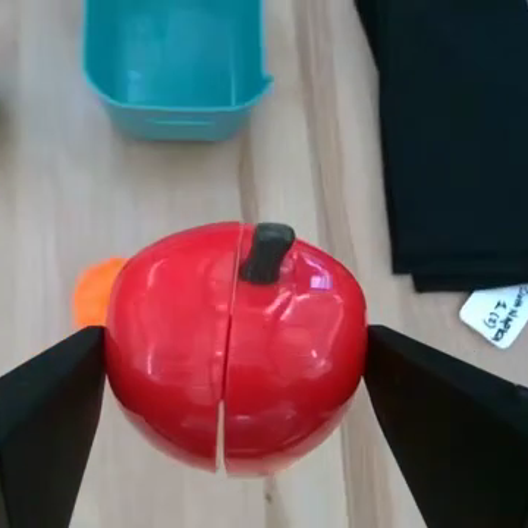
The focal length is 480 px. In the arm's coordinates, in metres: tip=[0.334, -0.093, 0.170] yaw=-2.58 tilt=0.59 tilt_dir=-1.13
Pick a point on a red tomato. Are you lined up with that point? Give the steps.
Red tomato: at (236, 345)
Going straight down, the gripper lands at: (239, 350)
Error right in the image ≈ -0.005 m
Error up in the image ≈ 0.000 m
Image right, in the arm's axes = (cos(yaw), sin(yaw)) = (cos(-2.58), sin(-2.58)) = (-0.846, -0.533)
Image up, in the arm's axes = (-sin(yaw), cos(yaw)) = (0.533, -0.846)
Move = error right × image right + error up × image up = -0.005 × (-0.846, -0.533) + 0.000 × (0.533, -0.846) = (0.004, 0.003) m
Target = tip + move = (0.334, -0.093) + (0.004, 0.003) = (0.338, -0.090) m
Length of the move = √(0.004² + 0.003²) = 0.005 m
Lined up (within 0.02 m)? 0.005 < 0.02, so yes
